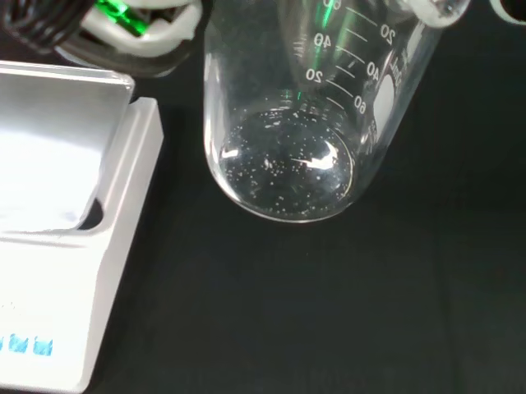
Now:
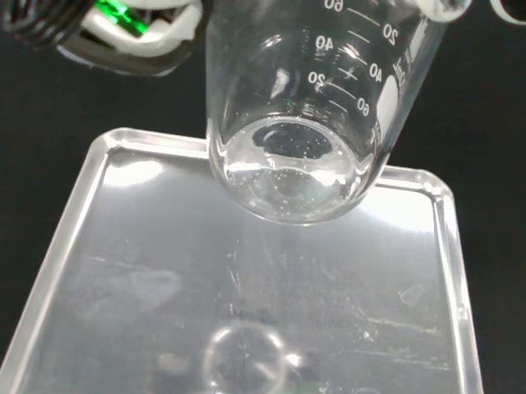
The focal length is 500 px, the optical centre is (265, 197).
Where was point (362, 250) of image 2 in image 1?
[68, 116]
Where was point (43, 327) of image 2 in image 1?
out of view
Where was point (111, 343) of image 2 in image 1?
out of view
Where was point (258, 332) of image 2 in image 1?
out of view
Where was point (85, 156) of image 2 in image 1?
out of view
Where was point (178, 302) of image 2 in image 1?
out of view
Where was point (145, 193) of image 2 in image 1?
out of view
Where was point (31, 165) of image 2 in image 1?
out of view
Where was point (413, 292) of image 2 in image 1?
[91, 135]
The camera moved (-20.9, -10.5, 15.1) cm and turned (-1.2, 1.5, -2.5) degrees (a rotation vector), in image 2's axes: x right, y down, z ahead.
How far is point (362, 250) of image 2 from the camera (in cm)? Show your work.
Match in image 1: (68, 116)
Lens distortion: small
Corrected for the turn = (68, 116) rotated by (1.2, -1.5, 2.5) degrees = (56, 95)
Disparity in x = 56 - 362 = -306 px
Pixels from centre = 56 - 265 = -209 px
Depth = (focal length × move right - pixels from centre × move ahead) / disparity = (500 × (-20.9) - (-209) × 15.1) / (-306) = (-10450 - (-3155.9)) / (-306) = -7294.1 / (-306) = 23.8 cm
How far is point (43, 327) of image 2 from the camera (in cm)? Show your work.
Match in image 1: out of view, so can't triangulate
Depth by eye ≈ 20.4 cm
